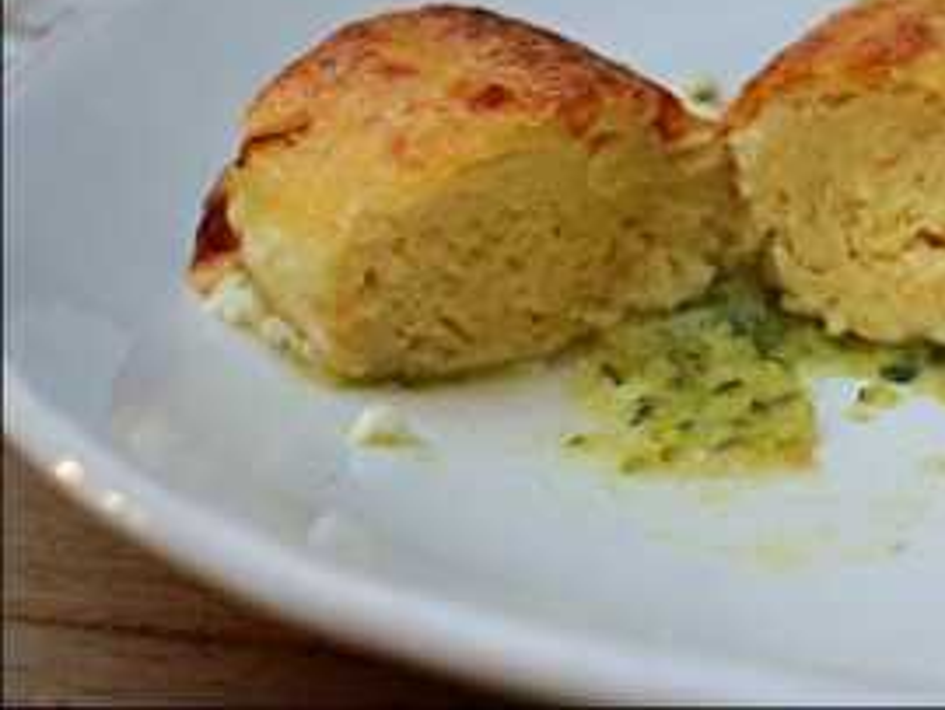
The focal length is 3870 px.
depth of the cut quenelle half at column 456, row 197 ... 376 millimetres
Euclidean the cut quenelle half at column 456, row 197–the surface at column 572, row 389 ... 22 millimetres
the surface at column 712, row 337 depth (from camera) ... 386 millimetres
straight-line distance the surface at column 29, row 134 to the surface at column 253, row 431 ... 62 millimetres
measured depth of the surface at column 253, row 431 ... 368 millimetres
